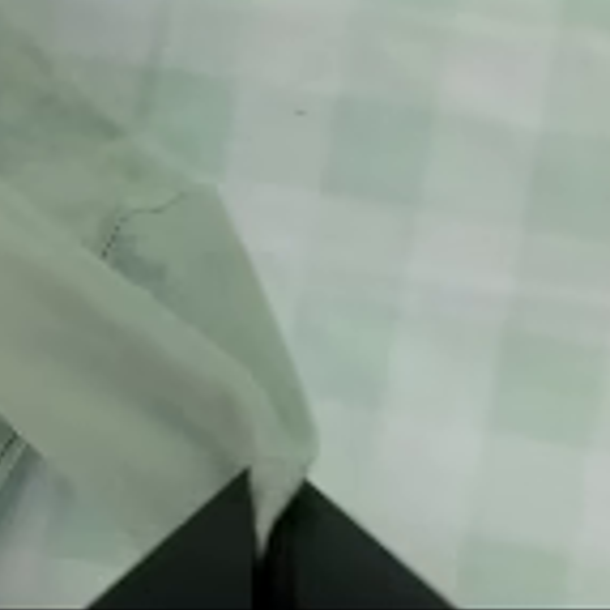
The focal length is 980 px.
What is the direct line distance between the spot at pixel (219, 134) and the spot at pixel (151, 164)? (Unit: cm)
2.9
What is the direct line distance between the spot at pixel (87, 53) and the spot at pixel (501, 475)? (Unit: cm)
23.1
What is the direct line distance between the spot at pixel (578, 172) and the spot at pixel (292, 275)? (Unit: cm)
11.5
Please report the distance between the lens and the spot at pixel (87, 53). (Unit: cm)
38.8
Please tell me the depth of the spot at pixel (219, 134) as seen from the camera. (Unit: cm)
38.4
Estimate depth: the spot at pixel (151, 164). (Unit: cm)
38.1
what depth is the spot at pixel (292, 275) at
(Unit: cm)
37.8
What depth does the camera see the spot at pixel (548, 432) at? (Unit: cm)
37.0
